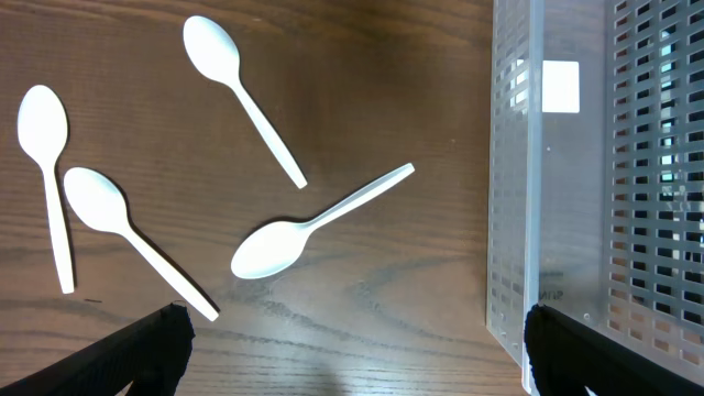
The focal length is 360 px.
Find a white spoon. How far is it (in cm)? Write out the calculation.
Position in the image: (96, 198)
Edge pixels: (67, 171), (214, 318)
Apparent size = sqrt((214 - 67)**2 + (318 - 171)**2) = 208 px
Real size ~ 16.8 cm
Depth = focal length * real size / apparent size = 360 * 16.8 / 208 = 29.1 cm
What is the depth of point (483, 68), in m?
0.308
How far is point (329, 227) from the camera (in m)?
0.299
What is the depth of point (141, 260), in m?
0.290
